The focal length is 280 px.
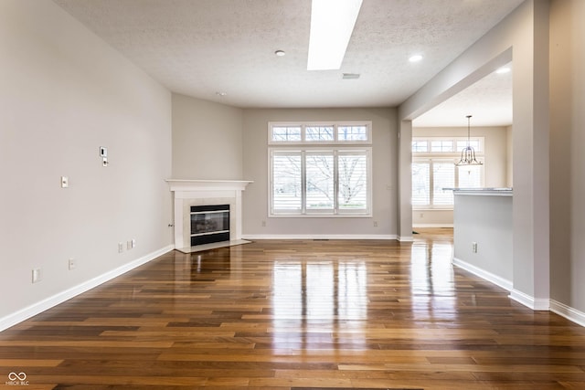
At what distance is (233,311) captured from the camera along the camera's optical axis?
2.54m

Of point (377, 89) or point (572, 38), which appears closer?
point (572, 38)

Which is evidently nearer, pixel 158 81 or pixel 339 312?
pixel 339 312

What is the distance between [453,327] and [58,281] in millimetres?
3637

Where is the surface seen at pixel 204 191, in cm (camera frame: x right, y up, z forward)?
(-176, 7, 560)

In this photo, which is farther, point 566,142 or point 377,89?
point 377,89

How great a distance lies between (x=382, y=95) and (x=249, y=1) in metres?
3.47

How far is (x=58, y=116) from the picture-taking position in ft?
9.07

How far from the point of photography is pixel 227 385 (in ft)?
5.16

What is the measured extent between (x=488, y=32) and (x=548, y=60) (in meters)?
0.89

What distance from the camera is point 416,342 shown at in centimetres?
200

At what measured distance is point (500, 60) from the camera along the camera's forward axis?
122 inches

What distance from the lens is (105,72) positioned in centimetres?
347

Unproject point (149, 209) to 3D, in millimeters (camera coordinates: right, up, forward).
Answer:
(-2289, -234, 4480)

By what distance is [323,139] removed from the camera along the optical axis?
6.37 m

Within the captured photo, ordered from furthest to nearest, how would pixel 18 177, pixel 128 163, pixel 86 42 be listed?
pixel 128 163 > pixel 86 42 > pixel 18 177

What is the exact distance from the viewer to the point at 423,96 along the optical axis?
490cm

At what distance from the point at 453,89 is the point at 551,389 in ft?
12.4

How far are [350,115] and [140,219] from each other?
185 inches

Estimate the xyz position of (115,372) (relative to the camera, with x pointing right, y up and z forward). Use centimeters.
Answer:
(-107, -107, 169)

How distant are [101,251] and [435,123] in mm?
8380

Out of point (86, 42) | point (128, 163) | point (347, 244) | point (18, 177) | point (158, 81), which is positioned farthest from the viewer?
point (347, 244)

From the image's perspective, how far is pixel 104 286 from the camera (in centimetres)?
325
